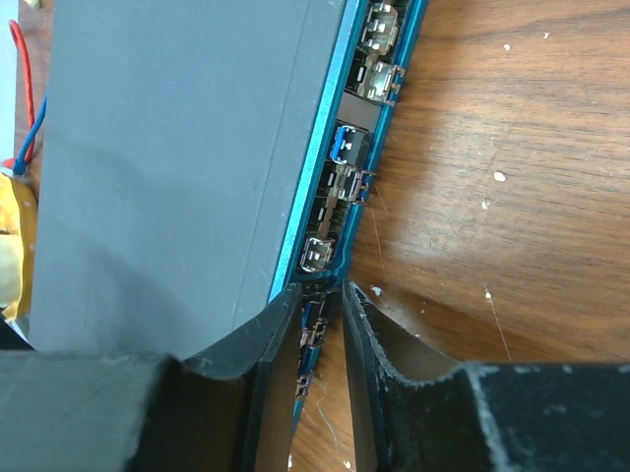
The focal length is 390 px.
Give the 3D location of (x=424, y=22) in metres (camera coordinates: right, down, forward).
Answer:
(0.039, -0.085, 0.148)

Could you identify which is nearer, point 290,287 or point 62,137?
point 290,287

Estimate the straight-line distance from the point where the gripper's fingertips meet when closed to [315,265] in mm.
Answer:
9

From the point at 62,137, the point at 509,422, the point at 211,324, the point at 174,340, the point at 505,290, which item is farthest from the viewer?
the point at 62,137

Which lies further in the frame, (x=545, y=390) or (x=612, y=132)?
(x=612, y=132)

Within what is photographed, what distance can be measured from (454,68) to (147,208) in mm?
163

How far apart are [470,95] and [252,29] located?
86mm

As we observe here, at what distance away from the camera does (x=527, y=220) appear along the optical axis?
0.423 ft

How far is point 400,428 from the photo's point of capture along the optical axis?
5.6 cm

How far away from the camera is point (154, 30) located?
0.195 metres

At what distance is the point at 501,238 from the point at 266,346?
0.093m

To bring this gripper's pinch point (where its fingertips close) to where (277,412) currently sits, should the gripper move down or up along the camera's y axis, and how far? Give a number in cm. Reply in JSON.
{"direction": "down", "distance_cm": 2.3}

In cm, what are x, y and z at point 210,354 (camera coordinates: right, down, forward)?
(-2.3, 2.3, 7.9)

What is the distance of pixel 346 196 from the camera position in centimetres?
15.0

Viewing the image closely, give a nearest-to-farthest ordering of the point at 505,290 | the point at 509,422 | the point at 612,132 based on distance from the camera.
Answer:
the point at 509,422
the point at 612,132
the point at 505,290

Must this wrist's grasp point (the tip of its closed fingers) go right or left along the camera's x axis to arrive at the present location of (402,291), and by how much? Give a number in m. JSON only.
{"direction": "right", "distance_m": 0.034}

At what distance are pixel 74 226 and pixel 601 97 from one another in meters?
0.308

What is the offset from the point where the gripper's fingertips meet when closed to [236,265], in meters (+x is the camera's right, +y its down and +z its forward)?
(-0.034, -0.008, 0.010)

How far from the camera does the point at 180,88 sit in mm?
181

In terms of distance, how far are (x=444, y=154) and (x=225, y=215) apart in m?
0.091

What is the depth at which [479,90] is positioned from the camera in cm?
13.7

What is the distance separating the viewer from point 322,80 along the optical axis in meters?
0.128

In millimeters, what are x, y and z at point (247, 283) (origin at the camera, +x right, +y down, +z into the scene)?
(-30, 17, 156)

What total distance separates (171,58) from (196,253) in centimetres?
9.5

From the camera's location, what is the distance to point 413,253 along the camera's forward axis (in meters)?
0.156

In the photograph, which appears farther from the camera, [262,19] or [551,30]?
[262,19]

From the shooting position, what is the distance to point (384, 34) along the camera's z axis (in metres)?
0.128
